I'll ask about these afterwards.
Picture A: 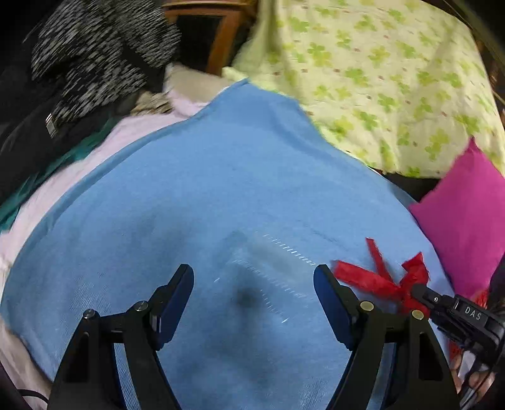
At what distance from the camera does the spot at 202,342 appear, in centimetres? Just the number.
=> 12.9
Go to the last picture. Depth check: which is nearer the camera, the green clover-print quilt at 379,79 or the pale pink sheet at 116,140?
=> pale pink sheet
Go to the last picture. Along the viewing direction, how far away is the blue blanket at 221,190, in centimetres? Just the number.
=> 26.0
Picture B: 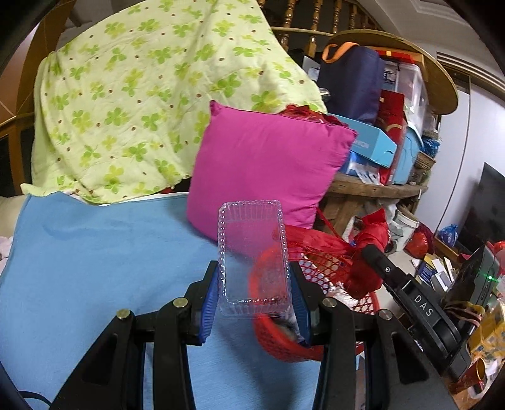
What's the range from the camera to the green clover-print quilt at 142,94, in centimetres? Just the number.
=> 70.1
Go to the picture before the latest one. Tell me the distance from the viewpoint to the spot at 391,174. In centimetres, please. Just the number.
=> 72.0
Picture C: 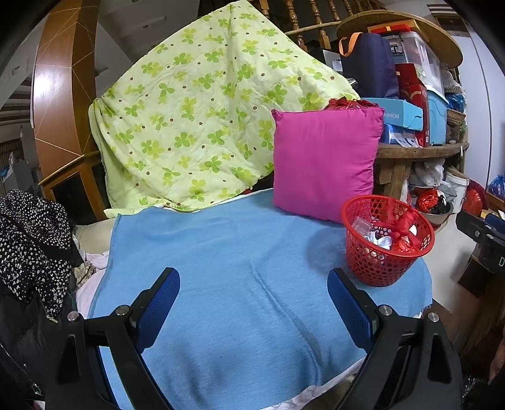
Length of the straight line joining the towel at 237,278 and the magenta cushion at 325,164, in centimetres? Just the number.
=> 39.2
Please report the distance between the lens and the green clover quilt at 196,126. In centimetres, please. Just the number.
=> 100.6
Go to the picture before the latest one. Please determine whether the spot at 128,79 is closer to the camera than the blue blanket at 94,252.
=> No
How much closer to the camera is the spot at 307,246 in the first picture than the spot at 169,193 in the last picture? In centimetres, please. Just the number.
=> 69.9
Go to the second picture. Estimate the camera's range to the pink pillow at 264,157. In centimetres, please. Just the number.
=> 38.9
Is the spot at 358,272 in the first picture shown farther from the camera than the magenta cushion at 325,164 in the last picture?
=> No
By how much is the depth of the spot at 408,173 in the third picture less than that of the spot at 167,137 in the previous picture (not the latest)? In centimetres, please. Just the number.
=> 17.8
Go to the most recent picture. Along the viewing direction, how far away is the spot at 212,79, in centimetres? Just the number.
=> 92.8
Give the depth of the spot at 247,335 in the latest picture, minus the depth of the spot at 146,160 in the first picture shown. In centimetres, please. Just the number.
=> 6.5
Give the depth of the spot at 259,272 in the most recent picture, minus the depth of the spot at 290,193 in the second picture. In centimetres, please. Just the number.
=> 8.3
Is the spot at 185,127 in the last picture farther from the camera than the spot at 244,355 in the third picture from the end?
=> Yes
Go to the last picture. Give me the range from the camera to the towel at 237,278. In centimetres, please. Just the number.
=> 46.0
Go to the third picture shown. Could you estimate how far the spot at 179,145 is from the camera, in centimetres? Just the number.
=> 100.3
